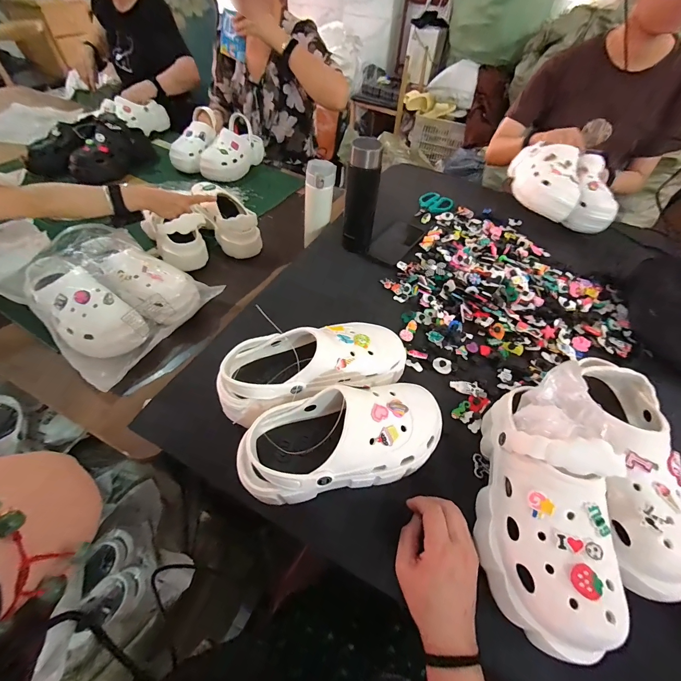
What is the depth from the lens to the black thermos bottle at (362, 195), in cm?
63.4
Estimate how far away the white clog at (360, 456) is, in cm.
39.3
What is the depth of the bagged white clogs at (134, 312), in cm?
66.0
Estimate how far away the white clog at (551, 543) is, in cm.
35.3
